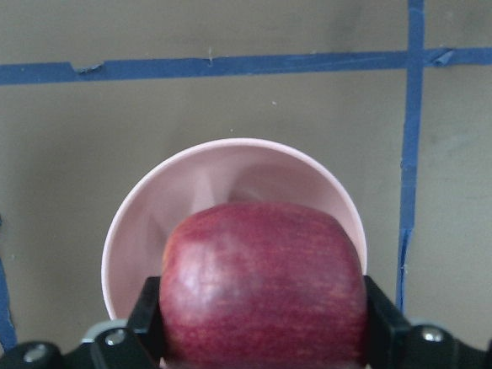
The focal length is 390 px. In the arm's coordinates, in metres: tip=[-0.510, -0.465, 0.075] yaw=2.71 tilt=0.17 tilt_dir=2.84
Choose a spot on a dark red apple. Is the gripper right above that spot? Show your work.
Dark red apple: at (264, 295)
Spot straight below the gripper: (257, 296)
Error right in the picture ≈ -0.008 m
Error up in the picture ≈ 0.020 m
Picture right, in the arm's axes = (cos(yaw), sin(yaw)) = (cos(2.71), sin(2.71)) = (-0.908, 0.418)
Picture up, in the arm's axes = (-sin(yaw), cos(yaw)) = (-0.418, -0.908)
Move = error right × picture right + error up × picture up = -0.008 × (-0.908, 0.418) + 0.020 × (-0.418, -0.908) = (-0.001, -0.022) m
Target = tip + move = (-0.510, -0.465) + (-0.001, -0.022) = (-0.511, -0.487) m
Length of the move = √((-0.001)² + (-0.022)²) = 0.022 m
Lined up (within 0.02 m)? 0.022 ≥ 0.02, so no
